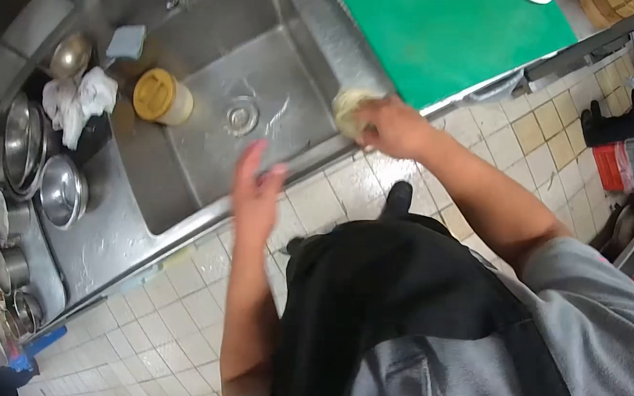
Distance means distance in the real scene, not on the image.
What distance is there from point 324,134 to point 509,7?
621mm

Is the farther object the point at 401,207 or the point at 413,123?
the point at 401,207

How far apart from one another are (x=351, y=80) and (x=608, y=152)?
186.0 centimetres

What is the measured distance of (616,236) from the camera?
1.15 meters

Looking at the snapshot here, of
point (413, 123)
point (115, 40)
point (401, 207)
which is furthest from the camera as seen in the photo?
point (401, 207)

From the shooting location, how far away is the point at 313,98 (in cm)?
83.7

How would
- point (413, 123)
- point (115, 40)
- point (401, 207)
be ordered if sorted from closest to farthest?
point (413, 123)
point (115, 40)
point (401, 207)

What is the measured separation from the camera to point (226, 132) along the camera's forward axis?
2.814 ft

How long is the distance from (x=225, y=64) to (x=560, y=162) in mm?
1809

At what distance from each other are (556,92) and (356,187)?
4.610 ft

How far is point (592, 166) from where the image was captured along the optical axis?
126.3cm

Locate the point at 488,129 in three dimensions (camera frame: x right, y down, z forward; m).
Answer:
(0.876, -0.350, 1.317)

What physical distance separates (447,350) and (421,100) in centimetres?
46.2

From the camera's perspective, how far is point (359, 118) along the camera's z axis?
49.4 centimetres

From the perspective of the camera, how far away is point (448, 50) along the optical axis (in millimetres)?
503

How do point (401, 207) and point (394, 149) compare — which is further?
point (401, 207)

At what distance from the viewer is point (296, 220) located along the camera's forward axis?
1.38m

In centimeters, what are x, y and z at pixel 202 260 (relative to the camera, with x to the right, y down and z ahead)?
(-58.5, 32.0, 140.6)

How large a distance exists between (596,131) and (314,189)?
6.175ft

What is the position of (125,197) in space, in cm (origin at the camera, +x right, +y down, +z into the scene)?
(-43.8, 0.5, 57.4)

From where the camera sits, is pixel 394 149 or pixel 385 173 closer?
pixel 394 149

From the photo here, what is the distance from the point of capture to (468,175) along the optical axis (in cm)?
33.9

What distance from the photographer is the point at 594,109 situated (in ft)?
4.16
